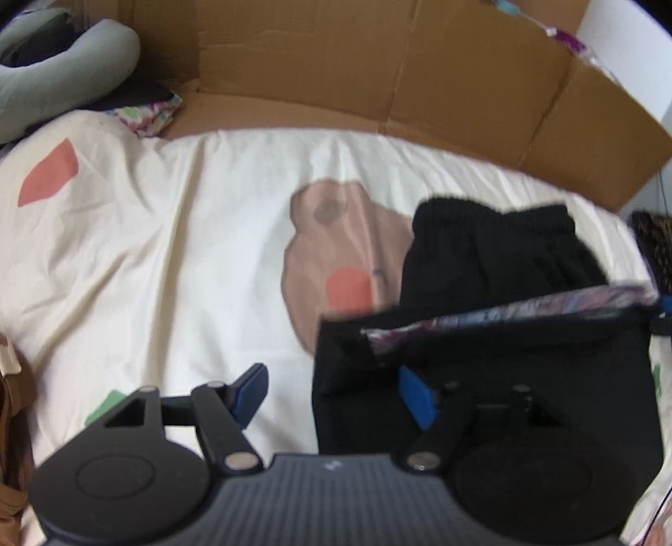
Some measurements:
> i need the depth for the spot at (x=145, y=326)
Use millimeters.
approx. 175 mm
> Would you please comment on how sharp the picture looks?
The picture is somewhat soft and blurry, so fine details are not crisp.
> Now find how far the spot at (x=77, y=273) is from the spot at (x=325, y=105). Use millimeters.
approx. 382 mm
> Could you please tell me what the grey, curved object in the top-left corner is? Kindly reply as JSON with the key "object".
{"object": "neck pillow"}
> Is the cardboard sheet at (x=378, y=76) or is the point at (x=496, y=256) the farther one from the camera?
the cardboard sheet
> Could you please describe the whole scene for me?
A gripper with dark jaws and blue tips reaches over a pale sheet printed with a brown bear-like face and coloured shapes. Black clothing lies on the right side of the sheet, with a strip of patterned fabric across it. Brown cardboard stands along the back, and a grey curved cushion rests in the top-left corner.
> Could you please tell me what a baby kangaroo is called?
A baby kangaroo is called a joey.
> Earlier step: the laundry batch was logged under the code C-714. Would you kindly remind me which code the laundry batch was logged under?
The laundry batch was logged under the code C-714.
